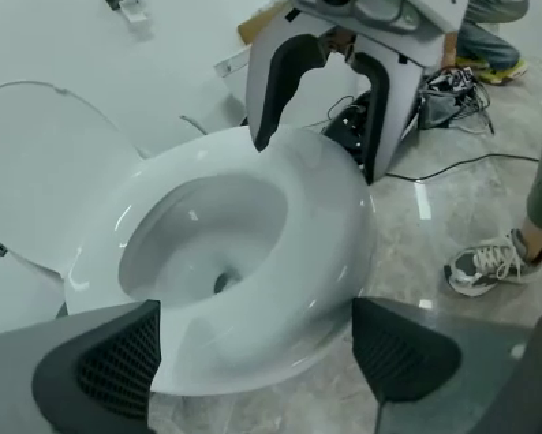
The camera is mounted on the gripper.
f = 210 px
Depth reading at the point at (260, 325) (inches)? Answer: ~4.5 inches
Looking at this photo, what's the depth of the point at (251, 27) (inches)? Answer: ~47.0 inches
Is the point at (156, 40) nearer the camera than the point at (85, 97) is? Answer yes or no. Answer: No
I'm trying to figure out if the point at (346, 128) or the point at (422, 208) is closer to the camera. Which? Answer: The point at (422, 208)
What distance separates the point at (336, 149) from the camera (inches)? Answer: ~7.0 inches
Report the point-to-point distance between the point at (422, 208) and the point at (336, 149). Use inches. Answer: ~20.1 inches
